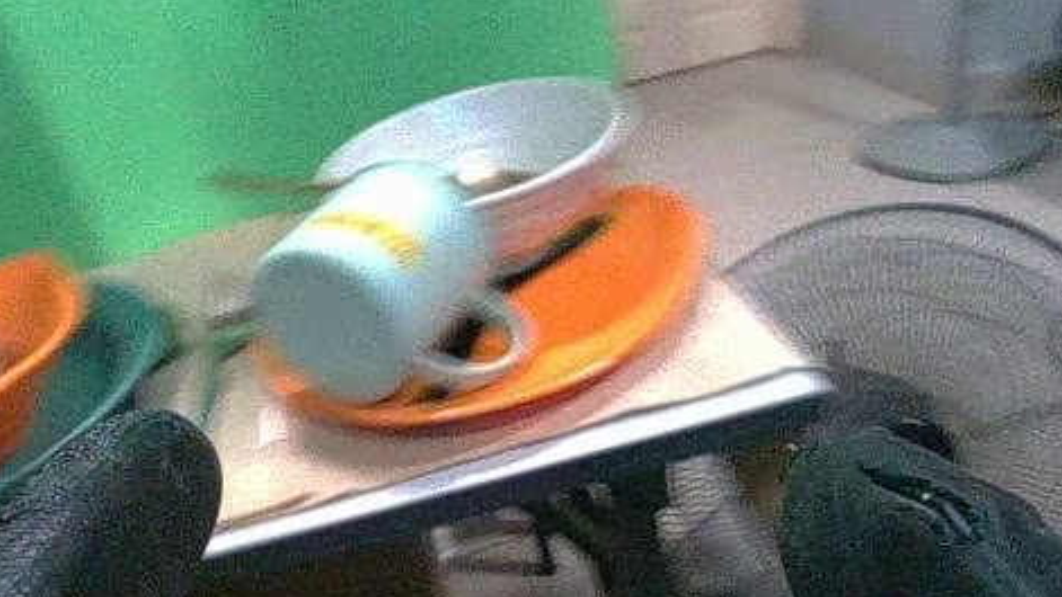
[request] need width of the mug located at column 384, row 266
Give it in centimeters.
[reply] 10.0 centimeters wide.
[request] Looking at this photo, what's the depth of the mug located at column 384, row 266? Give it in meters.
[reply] Close to 0.342 meters.
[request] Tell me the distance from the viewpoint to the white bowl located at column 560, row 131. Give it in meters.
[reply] 0.492 meters or so.
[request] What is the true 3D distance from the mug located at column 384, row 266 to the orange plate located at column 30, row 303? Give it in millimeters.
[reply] I'd say 221 millimeters.
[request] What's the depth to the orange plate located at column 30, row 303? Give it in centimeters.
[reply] Its depth is about 46.3 centimeters.
